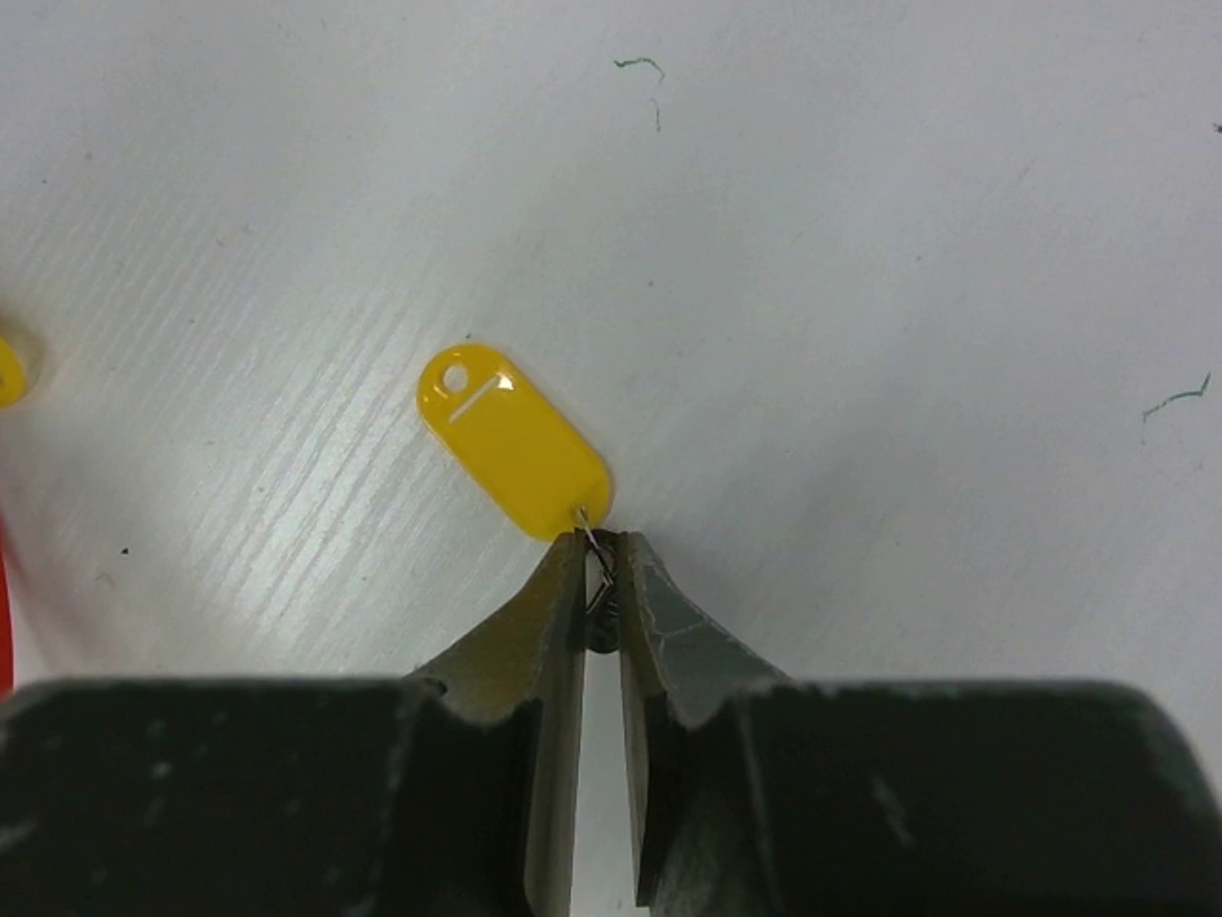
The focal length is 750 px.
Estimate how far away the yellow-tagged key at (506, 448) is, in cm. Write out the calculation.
Actual size ≈ 2.3 cm
Edge pixels: (473, 480), (552, 405)
Size in pixels = √((552 − 473)² + (480 − 405)²) = 109 px
Depth = focal length × actual size / size in pixels = 750 × 2.3 / 109 = 15.8 cm
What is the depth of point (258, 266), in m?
0.16
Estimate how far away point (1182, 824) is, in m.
0.03
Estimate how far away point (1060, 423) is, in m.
0.16
